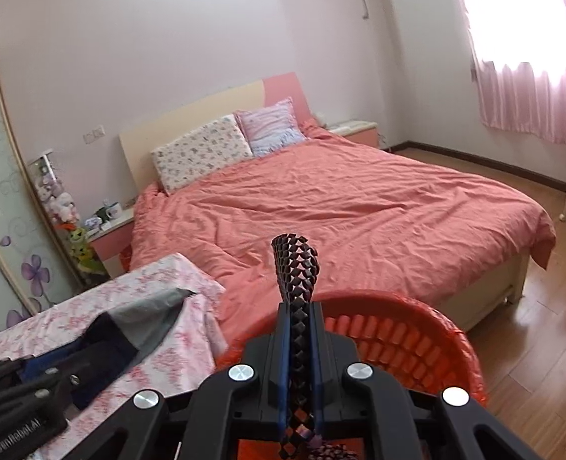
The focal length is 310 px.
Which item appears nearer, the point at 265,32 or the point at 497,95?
the point at 497,95

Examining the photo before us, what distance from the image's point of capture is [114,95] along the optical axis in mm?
1906

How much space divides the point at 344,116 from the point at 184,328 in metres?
2.62

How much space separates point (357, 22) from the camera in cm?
233.3

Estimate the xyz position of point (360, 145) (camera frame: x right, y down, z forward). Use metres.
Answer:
(0.465, -0.515, 1.790)

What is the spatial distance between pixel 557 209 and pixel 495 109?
0.88m

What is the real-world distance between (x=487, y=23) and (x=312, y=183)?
1.81 meters

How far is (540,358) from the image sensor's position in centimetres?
73.1

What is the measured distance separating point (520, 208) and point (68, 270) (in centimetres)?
290.1

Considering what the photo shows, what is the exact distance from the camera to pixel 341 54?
2.41 m

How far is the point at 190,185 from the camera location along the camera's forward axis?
77.95 inches

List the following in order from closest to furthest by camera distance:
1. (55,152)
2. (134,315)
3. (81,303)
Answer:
(134,315) < (81,303) < (55,152)

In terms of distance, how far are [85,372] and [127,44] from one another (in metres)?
2.48

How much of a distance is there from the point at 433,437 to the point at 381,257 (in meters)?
0.74

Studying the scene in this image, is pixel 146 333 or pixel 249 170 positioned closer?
pixel 146 333

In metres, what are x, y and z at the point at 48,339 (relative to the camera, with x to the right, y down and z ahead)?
(-0.439, 0.197, 0.421)

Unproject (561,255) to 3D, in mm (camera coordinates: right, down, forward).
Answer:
(1395, 122, 1071)

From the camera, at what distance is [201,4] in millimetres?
1868

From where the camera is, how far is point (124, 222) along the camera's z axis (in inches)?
74.63

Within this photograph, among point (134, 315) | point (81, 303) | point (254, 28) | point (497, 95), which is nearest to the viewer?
point (134, 315)

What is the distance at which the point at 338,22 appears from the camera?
2.28 meters

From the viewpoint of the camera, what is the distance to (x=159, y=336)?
0.17m

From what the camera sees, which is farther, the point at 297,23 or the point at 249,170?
the point at 297,23
